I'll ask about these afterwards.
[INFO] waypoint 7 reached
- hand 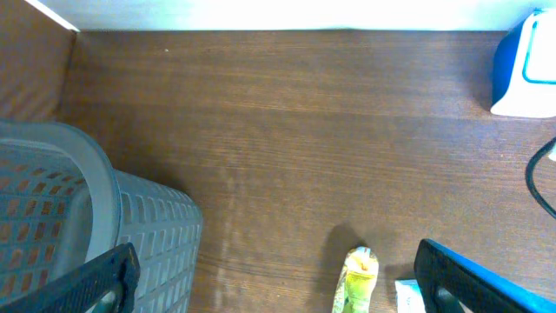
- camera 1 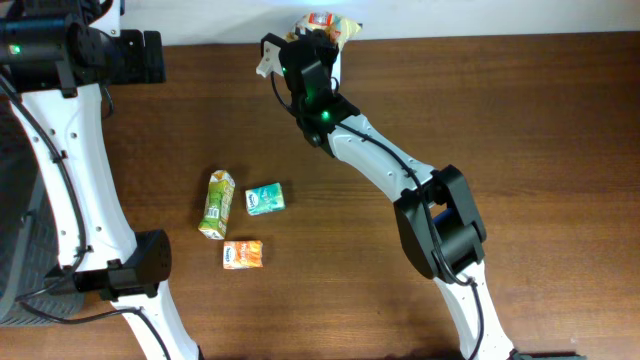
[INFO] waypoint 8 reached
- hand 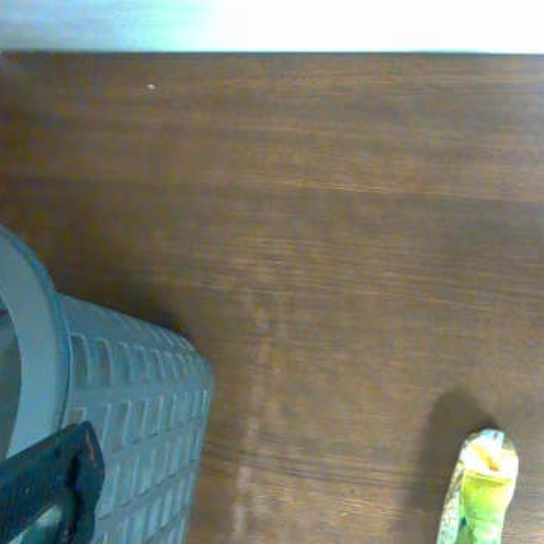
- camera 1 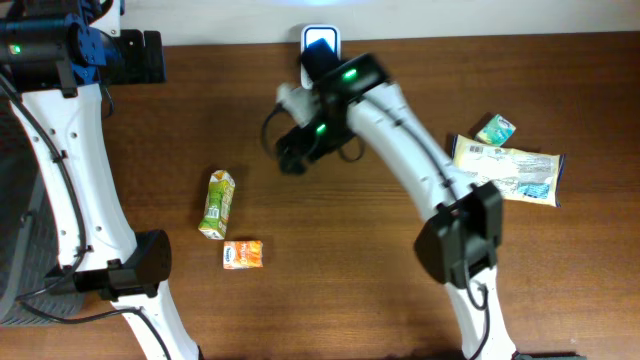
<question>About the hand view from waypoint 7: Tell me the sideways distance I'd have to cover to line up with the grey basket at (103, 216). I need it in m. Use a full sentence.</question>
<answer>The side offset from the fingertips to the grey basket at (103, 216) works out to 0.124 m to the left.</answer>
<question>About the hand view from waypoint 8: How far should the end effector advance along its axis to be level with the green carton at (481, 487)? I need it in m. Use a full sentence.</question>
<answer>The forward distance from the fingertips along the gripper's pointing direction to the green carton at (481, 487) is 0.201 m.</answer>
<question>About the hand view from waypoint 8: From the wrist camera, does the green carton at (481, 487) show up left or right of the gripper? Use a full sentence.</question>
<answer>To reach the green carton at (481, 487), the hand has to go right.</answer>
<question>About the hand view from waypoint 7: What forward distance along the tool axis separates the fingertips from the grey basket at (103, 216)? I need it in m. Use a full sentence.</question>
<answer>Along the tool axis, the grey basket at (103, 216) sits beyond the tool tip by 0.089 m.</answer>
